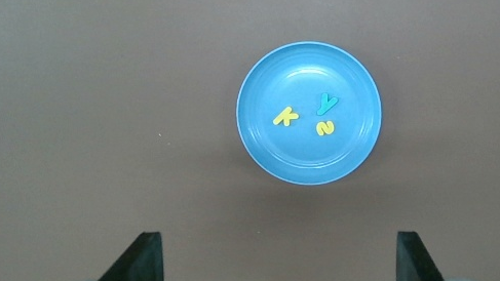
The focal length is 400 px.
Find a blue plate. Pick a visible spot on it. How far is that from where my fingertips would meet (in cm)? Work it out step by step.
Where the fingertips would meet: at (281, 240), depth ≈ 16.4 cm
Blue plate: at (308, 104), depth ≈ 55.8 cm
Forward = object depth - fingertip depth = 55.8 - 16.4 = 39.4 cm
Right of the fingertips ≈ 1.4 cm
Down from the fingertips ≈ -4.3 cm
Straight-line distance = sqrt(forward^2 + right^2 + down^2) = sqrt(39.4^2 + 1.4^2 + (-4.3)^2) = 39.7 cm
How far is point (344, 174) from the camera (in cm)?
54.5
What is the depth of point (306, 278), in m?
0.586
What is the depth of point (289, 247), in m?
0.583
